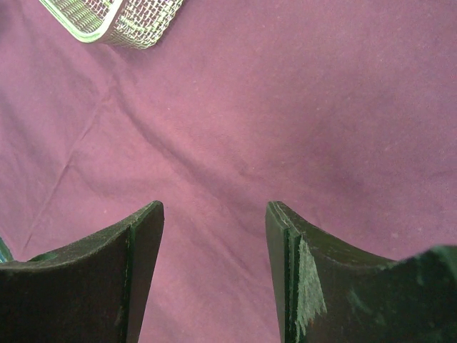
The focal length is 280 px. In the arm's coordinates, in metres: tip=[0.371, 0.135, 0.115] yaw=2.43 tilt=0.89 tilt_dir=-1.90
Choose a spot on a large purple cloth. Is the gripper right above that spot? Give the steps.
Large purple cloth: pixel (315, 105)
Spot straight below the gripper: (264, 186)
Offset right in the picture ≈ 0.040 m
Offset up in the picture ≈ 0.065 m
Picture right, in the arm's axes = (cos(yaw), sin(yaw)) = (cos(2.43), sin(2.43)) = (-0.757, 0.653)
Picture up, in the arm's axes = (-sin(yaw), cos(yaw)) = (-0.653, -0.757)
Move = offset right × picture right + offset up × picture up = 0.040 × (-0.757, 0.653) + 0.065 × (-0.653, -0.757) = (-0.073, -0.023) m
New position = tip + move = (0.371, 0.135) + (-0.073, -0.023) = (0.298, 0.112) m
Distance to move = √((-0.073)² + (-0.023)²) = 0.077 m
Lined up (within 0.02 m)? 0.077 ≥ 0.02, so no
